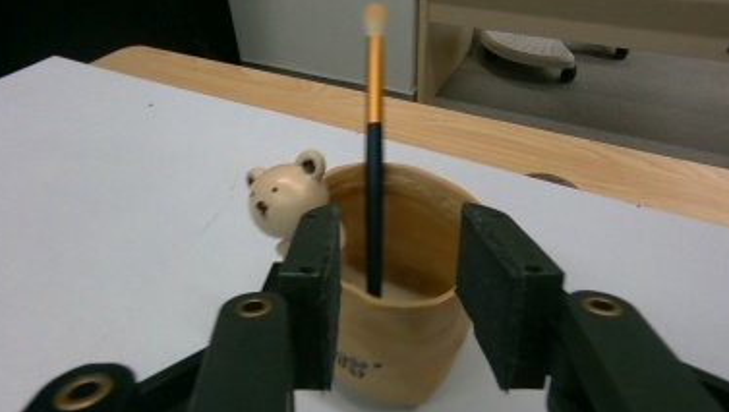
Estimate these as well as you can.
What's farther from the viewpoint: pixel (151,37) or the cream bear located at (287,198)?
pixel (151,37)
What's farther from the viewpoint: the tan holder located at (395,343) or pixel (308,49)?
pixel (308,49)
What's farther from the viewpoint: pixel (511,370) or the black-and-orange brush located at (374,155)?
the black-and-orange brush located at (374,155)
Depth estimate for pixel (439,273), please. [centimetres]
about 20.1 cm
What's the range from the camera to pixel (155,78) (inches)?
about 18.8 in
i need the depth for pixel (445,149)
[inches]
about 13.7 in
